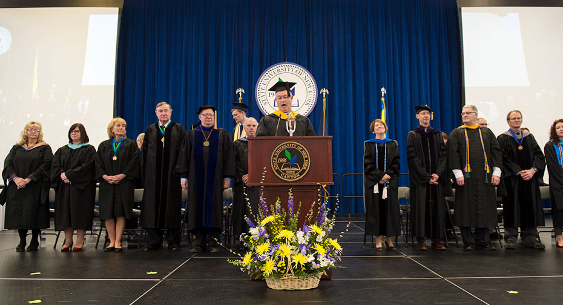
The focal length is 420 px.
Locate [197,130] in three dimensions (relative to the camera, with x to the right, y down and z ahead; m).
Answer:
(-0.91, -0.24, 4.51)

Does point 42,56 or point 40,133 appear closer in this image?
point 40,133

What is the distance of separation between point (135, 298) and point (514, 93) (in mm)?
7796

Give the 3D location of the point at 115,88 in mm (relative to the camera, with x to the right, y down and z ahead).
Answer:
(-3183, -1228, 8052)

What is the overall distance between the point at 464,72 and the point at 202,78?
17.0ft

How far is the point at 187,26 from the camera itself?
863 centimetres

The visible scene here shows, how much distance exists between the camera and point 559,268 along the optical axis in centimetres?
331

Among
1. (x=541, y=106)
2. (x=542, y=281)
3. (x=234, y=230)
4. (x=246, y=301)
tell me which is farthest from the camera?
(x=541, y=106)

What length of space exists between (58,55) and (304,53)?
4745mm

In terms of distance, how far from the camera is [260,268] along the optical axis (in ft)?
8.31

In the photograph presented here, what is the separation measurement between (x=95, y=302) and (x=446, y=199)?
4.17m

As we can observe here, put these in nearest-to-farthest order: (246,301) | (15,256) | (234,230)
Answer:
(246,301) < (15,256) < (234,230)

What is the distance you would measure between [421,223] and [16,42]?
25.6ft

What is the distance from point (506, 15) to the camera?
26.5 feet

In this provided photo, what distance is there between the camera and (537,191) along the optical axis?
4620mm

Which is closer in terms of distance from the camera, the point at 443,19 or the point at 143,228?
the point at 143,228

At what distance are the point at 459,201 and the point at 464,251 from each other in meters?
0.52

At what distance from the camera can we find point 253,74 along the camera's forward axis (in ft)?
28.0

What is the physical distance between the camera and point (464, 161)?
4488 millimetres

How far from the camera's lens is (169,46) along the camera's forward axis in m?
8.59

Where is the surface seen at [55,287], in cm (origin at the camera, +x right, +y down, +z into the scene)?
(-147, 88, 273)

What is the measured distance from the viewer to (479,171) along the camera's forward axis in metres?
4.42

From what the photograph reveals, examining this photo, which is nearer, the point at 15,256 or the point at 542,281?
the point at 542,281
